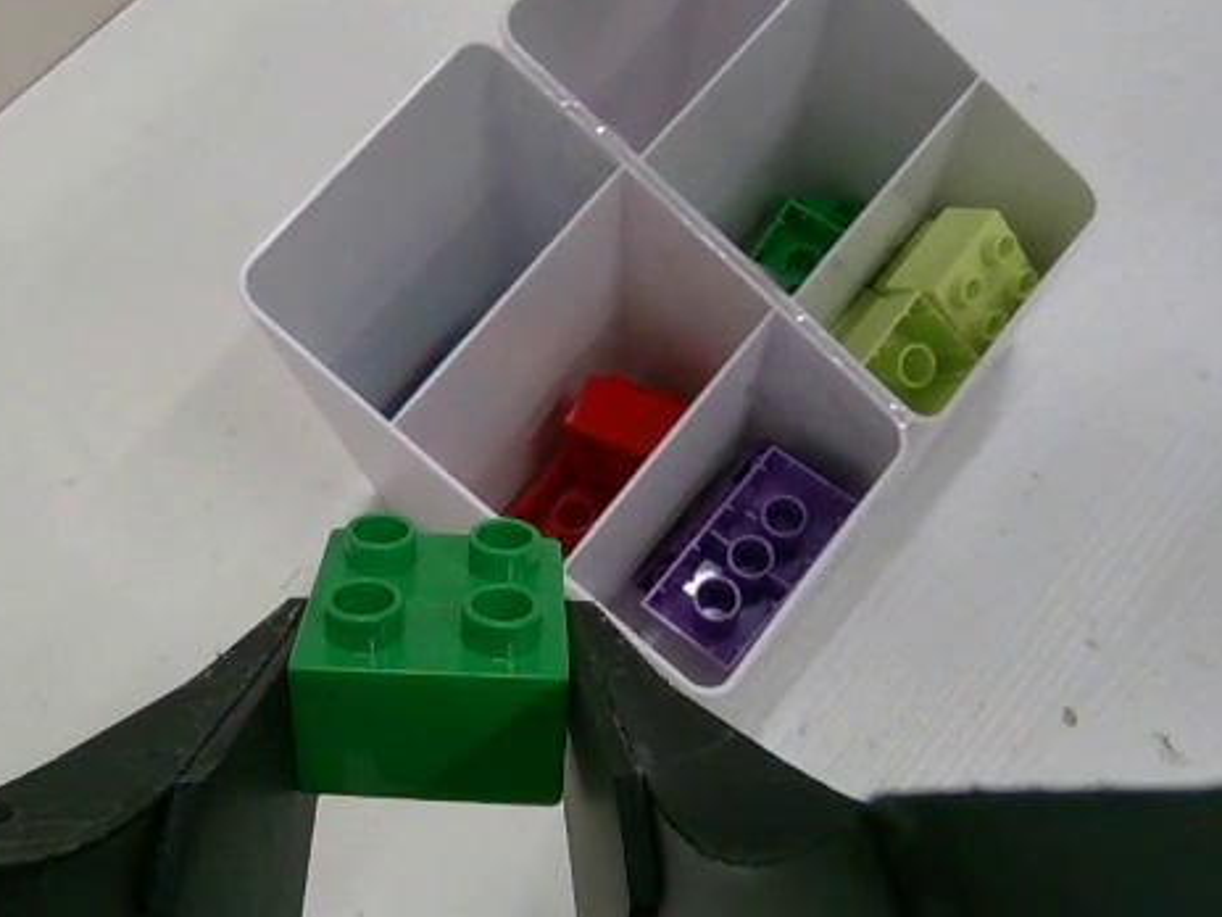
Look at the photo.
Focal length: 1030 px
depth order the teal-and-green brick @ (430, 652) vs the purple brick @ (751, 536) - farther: The purple brick
